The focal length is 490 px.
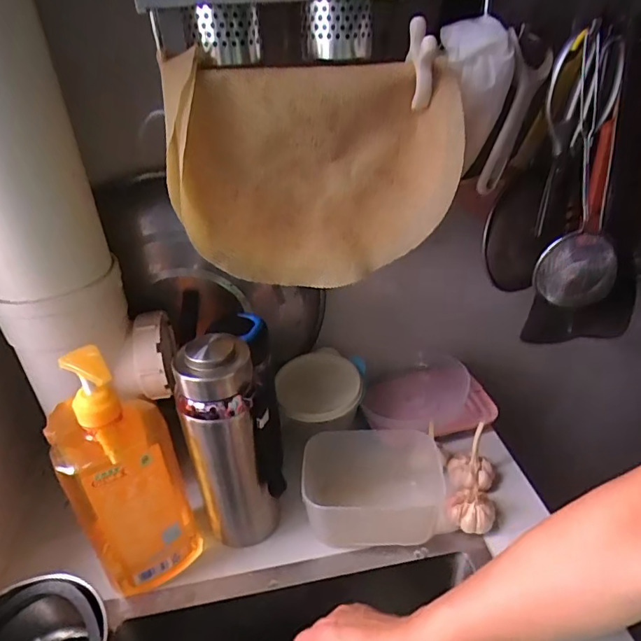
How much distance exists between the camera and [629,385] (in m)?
0.886

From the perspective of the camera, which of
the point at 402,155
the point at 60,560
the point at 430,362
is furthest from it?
the point at 430,362

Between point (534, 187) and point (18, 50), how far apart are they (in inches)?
21.11

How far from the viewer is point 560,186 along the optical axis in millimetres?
526

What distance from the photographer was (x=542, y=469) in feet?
3.295

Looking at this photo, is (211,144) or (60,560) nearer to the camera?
(211,144)

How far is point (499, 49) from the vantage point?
1.324 feet

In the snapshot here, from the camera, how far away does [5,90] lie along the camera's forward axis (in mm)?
375

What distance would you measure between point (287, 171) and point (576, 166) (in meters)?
0.319

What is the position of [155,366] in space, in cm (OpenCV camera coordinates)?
(-16.7, 4.6, 49.3)

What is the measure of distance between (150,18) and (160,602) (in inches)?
20.21

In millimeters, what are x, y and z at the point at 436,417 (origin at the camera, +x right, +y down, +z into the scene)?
(153, 128, 646)

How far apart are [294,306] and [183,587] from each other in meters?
0.331

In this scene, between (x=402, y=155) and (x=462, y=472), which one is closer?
(x=402, y=155)

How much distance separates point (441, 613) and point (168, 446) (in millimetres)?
271

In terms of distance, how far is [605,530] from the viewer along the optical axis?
12.76 inches

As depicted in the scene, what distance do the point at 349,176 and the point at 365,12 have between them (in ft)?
0.423

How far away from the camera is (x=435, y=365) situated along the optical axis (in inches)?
28.11

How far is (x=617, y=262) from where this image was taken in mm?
483

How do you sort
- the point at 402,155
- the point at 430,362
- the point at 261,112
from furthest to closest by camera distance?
the point at 430,362 > the point at 402,155 > the point at 261,112

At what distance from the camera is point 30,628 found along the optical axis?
42.6 cm

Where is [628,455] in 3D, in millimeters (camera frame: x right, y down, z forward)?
(610, 267, 969)

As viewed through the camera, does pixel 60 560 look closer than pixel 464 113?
No
